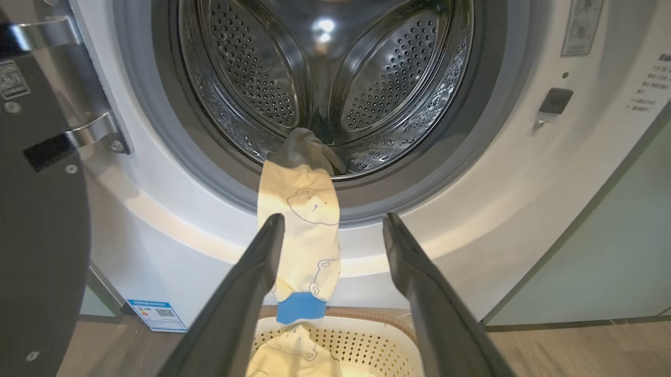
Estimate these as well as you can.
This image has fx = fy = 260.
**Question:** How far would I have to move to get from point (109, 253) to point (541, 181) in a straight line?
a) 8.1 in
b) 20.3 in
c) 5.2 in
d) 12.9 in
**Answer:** b) 20.3 in

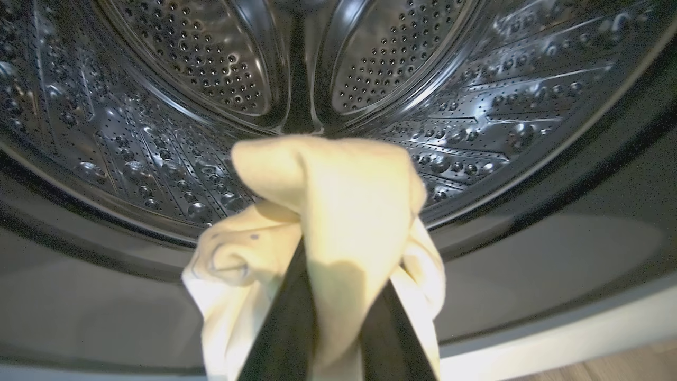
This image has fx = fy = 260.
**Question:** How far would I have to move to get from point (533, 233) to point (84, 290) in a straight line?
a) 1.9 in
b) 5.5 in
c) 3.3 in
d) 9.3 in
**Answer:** d) 9.3 in

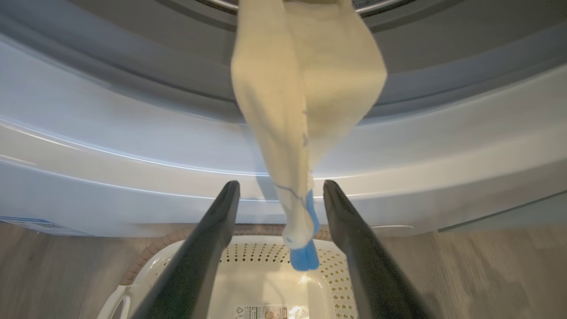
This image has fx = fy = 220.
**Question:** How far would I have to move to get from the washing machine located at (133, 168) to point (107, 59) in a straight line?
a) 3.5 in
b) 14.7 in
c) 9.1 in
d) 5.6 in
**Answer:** a) 3.5 in

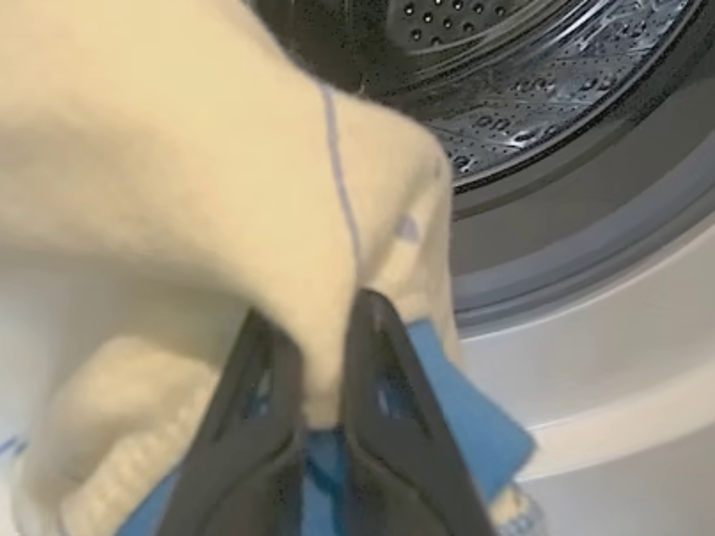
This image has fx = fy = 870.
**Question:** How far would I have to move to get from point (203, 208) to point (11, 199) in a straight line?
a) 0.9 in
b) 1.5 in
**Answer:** a) 0.9 in

